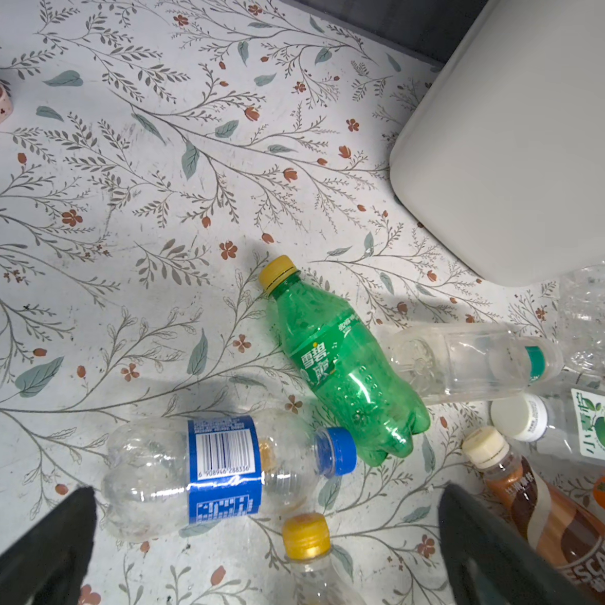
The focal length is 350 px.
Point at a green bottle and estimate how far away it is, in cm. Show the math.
Position in the image: (376, 405)
Edges: (307, 381), (372, 335)
Span in the image = √((372 - 307)² + (381 - 335)²) = 80 px
Actual span ≈ 5.6 cm
Distance = focal length · actual span / span in the image = 350 · 5.6 / 80 = 24.5 cm
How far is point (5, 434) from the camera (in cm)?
22.7
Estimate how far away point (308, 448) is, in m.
0.225
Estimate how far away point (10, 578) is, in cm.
6.5
